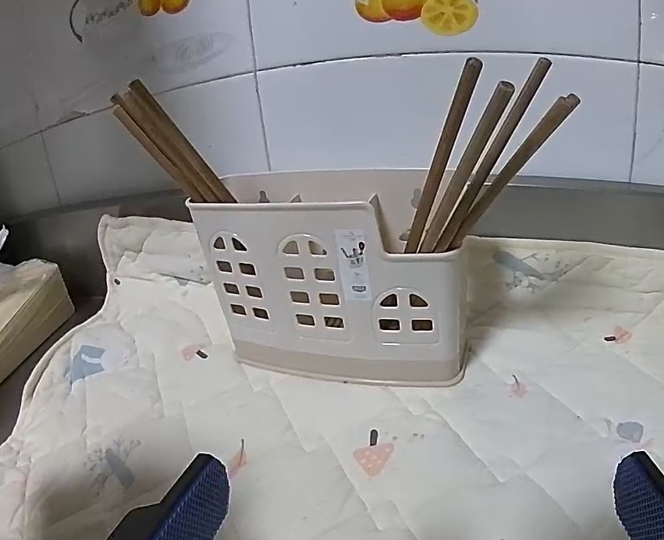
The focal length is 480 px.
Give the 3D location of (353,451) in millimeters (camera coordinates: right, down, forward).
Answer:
(12, 115, 291)

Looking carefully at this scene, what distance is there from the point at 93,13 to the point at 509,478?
58.1cm

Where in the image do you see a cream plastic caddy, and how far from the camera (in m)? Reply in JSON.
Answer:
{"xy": [334, 300], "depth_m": 0.324}

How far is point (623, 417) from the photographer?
0.883 feet

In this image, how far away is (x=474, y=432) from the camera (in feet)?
0.944

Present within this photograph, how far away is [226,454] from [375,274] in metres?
0.158

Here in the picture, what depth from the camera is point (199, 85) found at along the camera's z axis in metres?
0.437

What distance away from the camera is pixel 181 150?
30.0cm

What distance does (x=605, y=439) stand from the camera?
10.10 inches

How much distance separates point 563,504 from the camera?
22.3 cm

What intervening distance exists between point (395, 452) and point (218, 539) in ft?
0.409

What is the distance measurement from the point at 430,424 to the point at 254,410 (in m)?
0.130

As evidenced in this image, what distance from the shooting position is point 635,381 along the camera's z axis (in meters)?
0.294

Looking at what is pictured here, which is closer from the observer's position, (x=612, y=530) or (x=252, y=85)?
(x=612, y=530)

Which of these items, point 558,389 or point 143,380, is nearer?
point 558,389

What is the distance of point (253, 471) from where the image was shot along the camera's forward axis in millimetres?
290

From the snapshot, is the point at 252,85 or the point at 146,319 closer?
the point at 252,85

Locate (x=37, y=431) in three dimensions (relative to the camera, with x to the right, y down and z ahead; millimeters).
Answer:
(-266, 129, 348)
